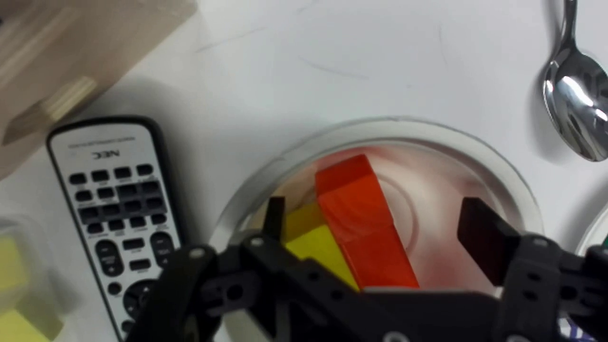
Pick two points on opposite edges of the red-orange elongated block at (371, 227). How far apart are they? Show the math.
True span ≈ 3.0 cm
Edge pixels: (335, 242), (392, 219)
Span in pixels = √((392 − 335)² + (242 − 219)²) = 61 px
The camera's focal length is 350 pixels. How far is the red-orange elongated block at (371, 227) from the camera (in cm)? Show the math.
Depth = focal length × true span ÷ span in pixels = 350 × 3.0 ÷ 61 = 17.2 cm
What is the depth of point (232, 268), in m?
0.113
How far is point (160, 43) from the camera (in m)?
0.171
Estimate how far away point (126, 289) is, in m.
0.187
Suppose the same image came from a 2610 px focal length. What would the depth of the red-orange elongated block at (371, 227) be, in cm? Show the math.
Depth = focal length × true span ÷ span in pixels = 2610 × 3.0 ÷ 61 = 128.4 cm
